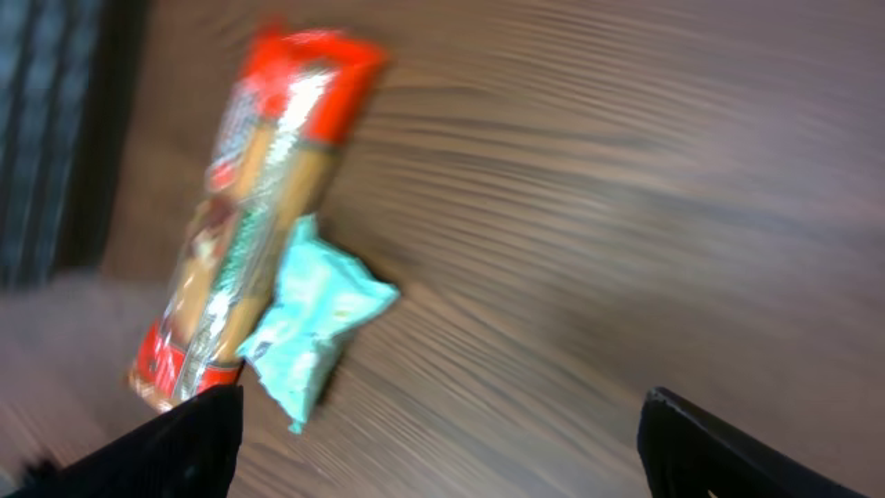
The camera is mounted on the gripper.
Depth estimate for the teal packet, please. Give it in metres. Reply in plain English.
Close to 0.274m.
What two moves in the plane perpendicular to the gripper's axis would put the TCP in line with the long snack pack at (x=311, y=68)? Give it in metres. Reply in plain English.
The gripper should go 0.082m to the left and 0.057m up.
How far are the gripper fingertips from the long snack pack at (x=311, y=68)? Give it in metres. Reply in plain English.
The long snack pack at (x=311, y=68) is 0.252m away.
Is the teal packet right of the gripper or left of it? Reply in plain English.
I'd say left.
